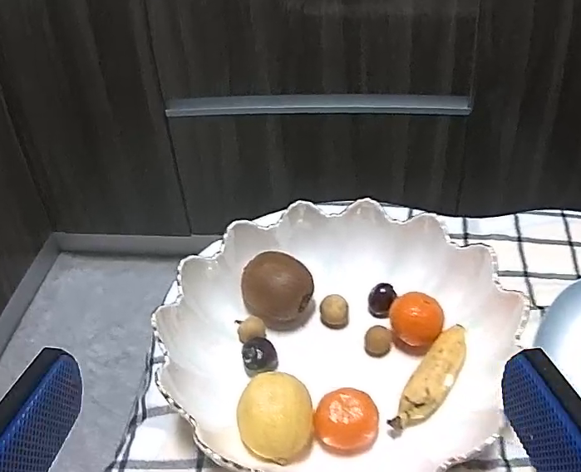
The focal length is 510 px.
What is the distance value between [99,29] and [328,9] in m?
0.435

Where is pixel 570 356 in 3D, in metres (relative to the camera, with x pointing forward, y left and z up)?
(0.395, -0.246, -0.109)

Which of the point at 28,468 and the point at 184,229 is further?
the point at 184,229

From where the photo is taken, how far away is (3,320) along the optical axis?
1027mm

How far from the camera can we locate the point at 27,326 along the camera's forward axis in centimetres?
110.7

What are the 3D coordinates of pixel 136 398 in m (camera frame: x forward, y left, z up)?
(0.958, 0.307, -0.328)

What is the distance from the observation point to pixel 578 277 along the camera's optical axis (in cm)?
47.0

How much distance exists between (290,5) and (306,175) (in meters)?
0.356

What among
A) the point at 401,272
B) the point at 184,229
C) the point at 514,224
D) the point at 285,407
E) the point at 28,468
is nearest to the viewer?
the point at 28,468

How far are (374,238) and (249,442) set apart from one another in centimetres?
23.3

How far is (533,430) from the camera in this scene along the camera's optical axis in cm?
9.4

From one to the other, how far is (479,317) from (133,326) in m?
0.874

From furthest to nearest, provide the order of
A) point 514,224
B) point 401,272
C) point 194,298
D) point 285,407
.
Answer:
point 514,224 → point 401,272 → point 194,298 → point 285,407

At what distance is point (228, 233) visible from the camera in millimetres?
459

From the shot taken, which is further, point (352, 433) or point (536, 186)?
point (536, 186)

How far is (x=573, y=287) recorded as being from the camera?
16.96 inches

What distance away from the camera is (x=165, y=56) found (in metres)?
0.903

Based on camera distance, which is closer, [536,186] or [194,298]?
[194,298]

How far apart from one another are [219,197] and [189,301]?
0.704 m

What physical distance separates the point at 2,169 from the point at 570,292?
1.098 metres

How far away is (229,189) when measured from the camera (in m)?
1.087

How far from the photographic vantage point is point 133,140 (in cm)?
103.0

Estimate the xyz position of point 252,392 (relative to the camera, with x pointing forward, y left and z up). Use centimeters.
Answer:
(33.8, 2.6, -10.7)
